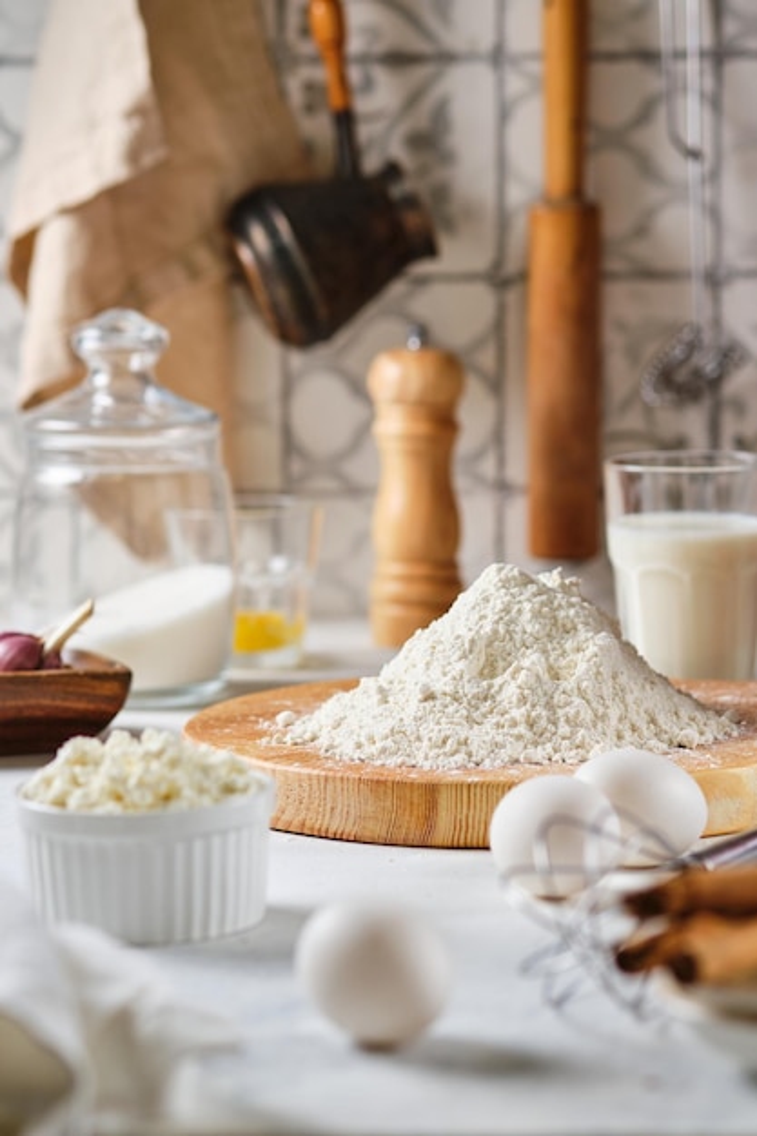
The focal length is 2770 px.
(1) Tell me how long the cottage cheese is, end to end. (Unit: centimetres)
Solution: 8 cm.
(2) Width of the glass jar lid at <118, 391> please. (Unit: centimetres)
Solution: 9 cm.
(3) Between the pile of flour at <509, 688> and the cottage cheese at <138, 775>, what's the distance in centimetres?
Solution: 22 cm.
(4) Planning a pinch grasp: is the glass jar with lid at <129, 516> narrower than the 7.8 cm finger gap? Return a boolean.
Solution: False
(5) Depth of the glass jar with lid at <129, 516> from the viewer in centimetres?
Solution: 137 cm.
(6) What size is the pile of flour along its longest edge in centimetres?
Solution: 19 cm.
